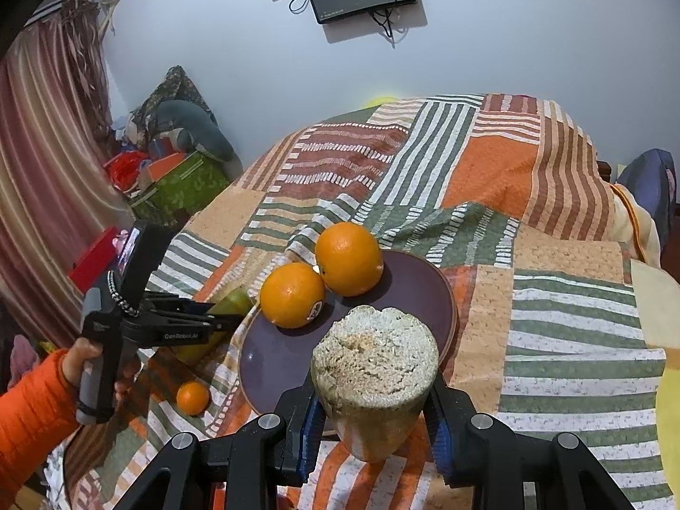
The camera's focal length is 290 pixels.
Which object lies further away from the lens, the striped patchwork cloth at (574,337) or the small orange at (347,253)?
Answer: small orange
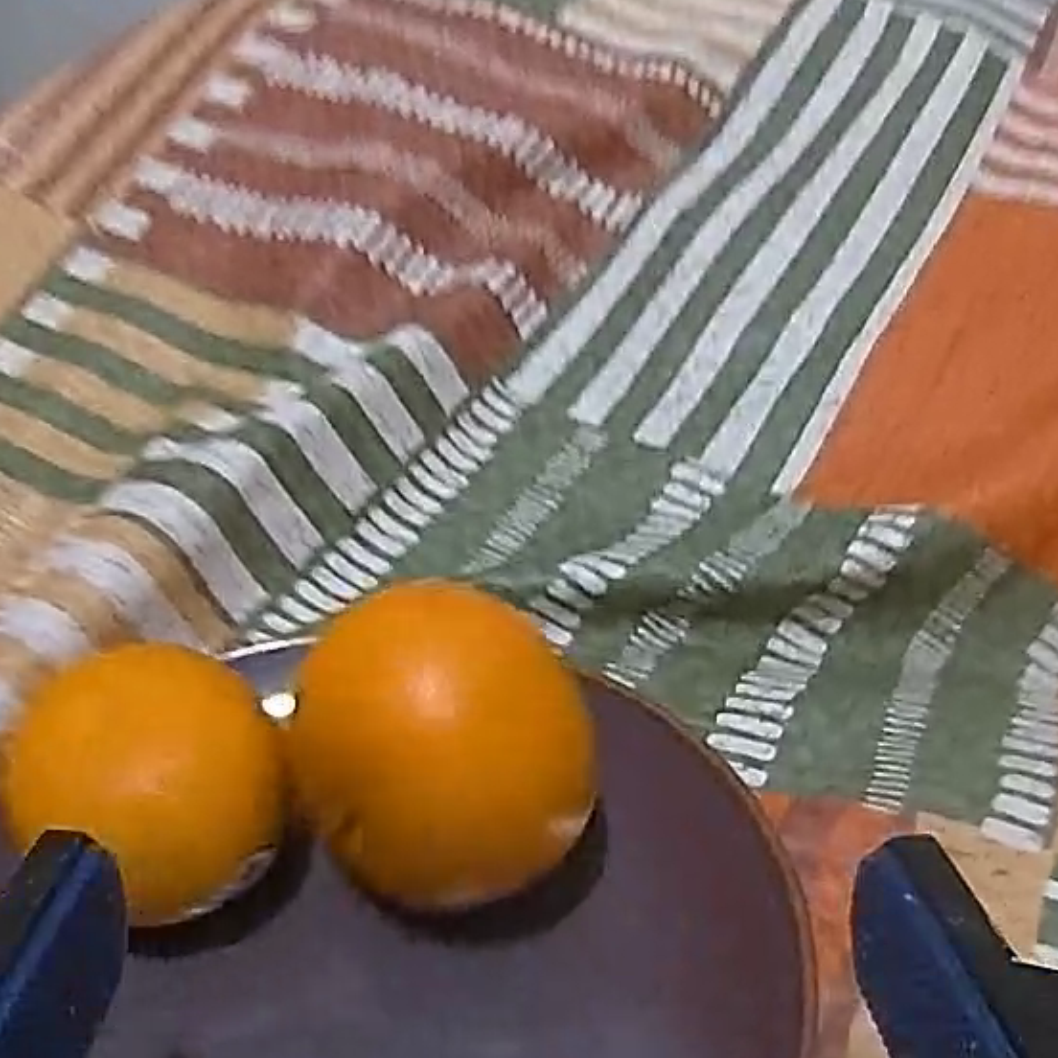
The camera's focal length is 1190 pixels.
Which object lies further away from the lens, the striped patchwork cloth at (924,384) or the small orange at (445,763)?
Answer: striped patchwork cloth
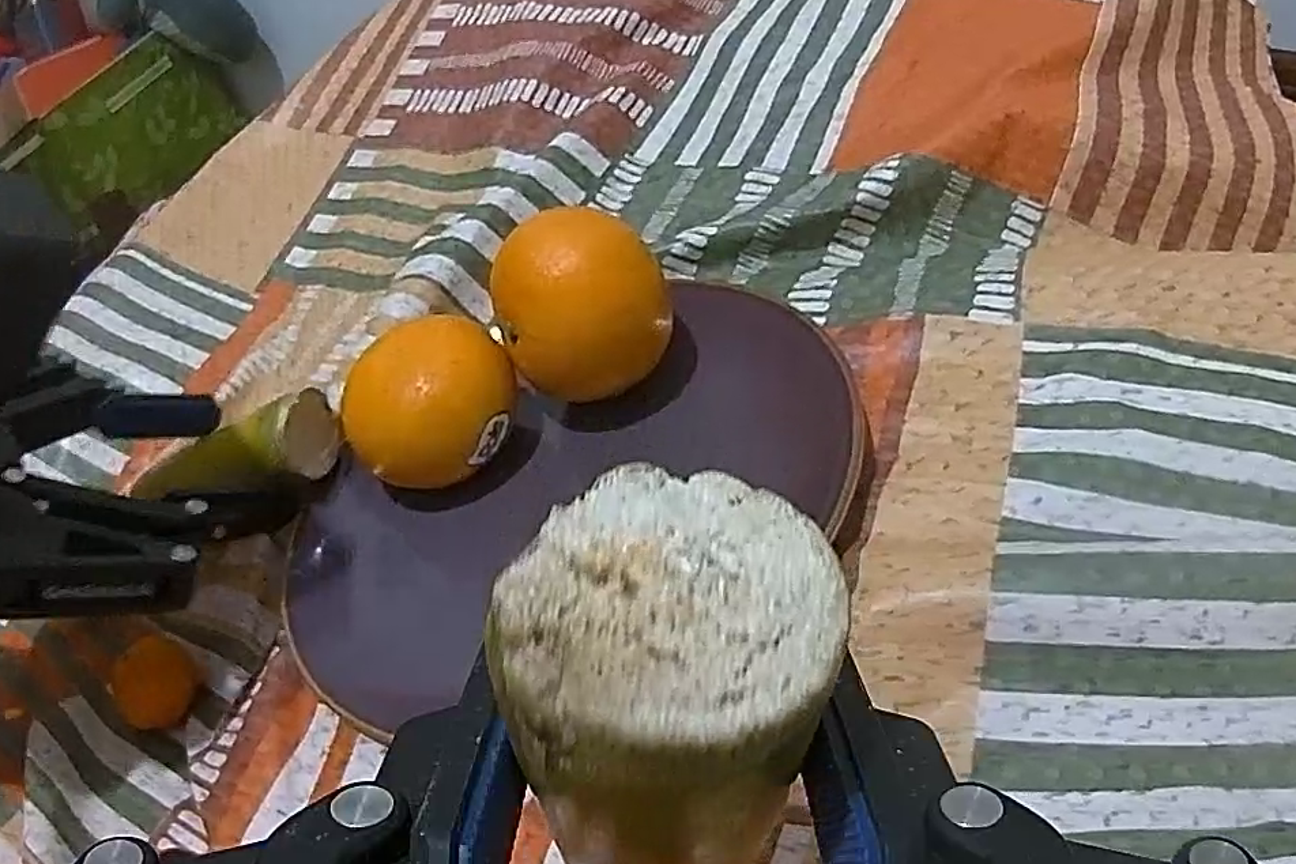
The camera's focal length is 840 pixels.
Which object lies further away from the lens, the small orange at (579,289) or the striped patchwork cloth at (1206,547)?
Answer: small orange
